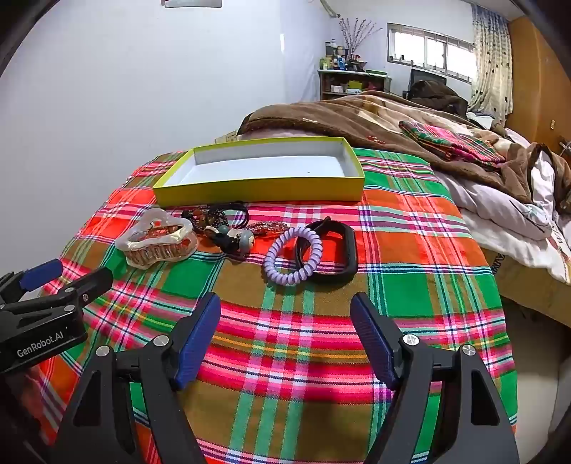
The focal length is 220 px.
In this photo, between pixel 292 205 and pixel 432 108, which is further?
pixel 432 108

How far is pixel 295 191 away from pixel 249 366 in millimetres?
191

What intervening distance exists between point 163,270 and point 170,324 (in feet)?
0.211

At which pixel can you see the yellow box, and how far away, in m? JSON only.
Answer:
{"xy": [264, 167], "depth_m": 0.336}

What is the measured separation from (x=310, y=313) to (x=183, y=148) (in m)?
1.136

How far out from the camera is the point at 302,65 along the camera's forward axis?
5.097 ft

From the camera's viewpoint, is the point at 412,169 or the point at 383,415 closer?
the point at 383,415

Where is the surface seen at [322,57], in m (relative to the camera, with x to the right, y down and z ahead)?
(0.420, -1.979, 1.749)

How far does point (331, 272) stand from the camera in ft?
0.603

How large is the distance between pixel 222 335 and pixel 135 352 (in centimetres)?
8.5

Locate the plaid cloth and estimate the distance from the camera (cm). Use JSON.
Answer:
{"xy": [285, 338], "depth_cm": 14.3}

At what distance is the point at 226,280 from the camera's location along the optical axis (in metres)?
0.182

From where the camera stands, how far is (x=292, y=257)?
0.652 ft

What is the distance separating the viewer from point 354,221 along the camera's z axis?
22.8 centimetres

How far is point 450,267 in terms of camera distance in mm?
168

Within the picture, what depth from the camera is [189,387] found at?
0.115 m

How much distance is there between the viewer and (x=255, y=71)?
1.166 metres

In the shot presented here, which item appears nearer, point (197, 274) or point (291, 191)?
point (197, 274)

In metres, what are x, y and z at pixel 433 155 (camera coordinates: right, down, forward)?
(0.394, -0.222, 0.448)
